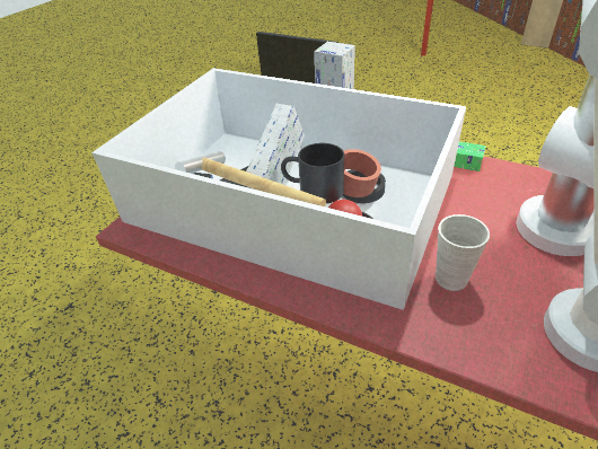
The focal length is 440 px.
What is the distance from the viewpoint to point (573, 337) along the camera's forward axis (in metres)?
0.621

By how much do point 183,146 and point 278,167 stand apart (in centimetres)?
29.9

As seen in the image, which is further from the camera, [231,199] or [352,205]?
[352,205]

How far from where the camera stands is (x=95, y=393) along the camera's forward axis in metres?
1.366

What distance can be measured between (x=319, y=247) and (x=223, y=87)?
22.73 inches

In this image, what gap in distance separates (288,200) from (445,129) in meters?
0.422

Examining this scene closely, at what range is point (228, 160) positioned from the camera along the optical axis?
1.079 meters

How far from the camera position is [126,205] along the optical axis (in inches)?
34.91

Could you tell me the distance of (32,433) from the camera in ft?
4.215

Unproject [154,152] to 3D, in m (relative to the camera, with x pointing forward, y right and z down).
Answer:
(0.954, -0.309, -0.153)

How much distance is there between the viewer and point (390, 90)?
2.771 meters

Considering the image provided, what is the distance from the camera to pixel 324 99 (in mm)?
990

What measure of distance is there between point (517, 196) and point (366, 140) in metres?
0.347

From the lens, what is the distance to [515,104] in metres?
2.549

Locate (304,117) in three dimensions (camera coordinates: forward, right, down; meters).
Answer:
(1.045, 0.012, -0.253)

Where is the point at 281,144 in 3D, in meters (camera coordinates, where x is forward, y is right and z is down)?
(0.847, -0.033, -0.153)

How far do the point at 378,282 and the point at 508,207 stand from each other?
1.245ft

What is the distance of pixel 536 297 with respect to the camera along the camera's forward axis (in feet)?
2.364

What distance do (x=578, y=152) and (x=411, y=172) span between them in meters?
0.367
